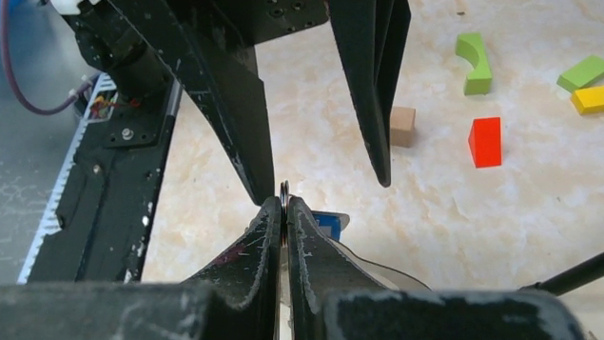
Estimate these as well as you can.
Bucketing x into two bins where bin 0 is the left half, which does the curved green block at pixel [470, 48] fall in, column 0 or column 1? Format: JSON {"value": "column 1"}
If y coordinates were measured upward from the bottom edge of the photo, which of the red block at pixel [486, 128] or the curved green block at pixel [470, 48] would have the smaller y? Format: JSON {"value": "the red block"}
